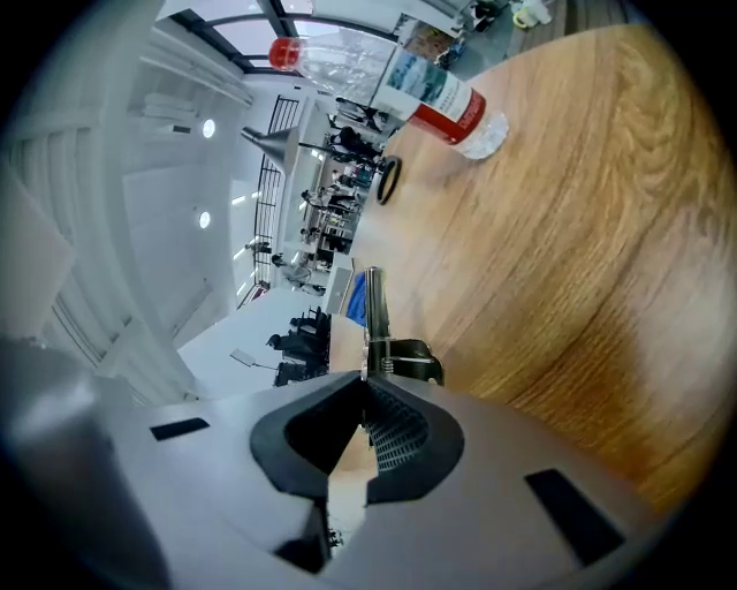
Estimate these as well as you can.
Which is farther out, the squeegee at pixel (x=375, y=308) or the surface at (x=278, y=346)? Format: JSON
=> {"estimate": "surface at (x=278, y=346)"}
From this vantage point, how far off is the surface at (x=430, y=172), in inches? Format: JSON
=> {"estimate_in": 9.9}
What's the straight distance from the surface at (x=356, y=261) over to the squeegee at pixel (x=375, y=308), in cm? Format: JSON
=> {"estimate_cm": 56.3}
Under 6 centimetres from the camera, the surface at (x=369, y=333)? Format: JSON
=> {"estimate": false}
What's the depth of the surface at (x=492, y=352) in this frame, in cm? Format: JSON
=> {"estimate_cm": 11.0}
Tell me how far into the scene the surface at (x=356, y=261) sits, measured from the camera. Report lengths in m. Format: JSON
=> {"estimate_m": 0.668}
